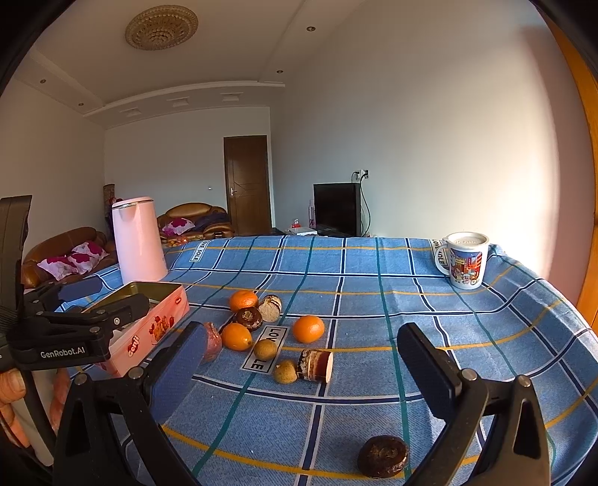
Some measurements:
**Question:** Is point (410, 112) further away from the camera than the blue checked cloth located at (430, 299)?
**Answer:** Yes.

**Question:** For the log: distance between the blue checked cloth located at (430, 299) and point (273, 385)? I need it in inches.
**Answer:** 11.9 in.

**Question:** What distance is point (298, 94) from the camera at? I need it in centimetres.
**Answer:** 269.0 cm.

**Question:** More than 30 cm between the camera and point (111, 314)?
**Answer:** No.

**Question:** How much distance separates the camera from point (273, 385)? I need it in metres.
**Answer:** 0.213 m.

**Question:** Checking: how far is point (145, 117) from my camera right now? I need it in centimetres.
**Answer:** 311.2 cm.

